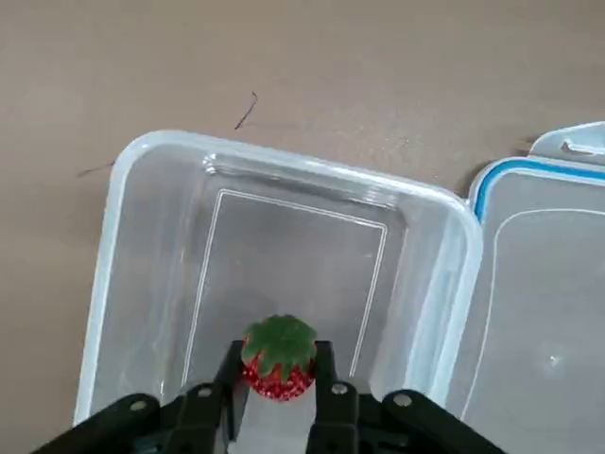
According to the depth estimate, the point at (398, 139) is 18 centimetres from the camera.
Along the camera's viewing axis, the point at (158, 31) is 18 centimetres out.
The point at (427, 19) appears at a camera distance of 17 centimetres.
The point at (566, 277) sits 18 centimetres from the camera.
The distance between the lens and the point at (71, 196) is 19 centimetres.
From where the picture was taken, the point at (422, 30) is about 17 centimetres away.
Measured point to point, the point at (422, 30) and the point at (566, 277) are 14 centimetres apart.
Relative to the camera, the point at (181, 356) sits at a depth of 20 centimetres.
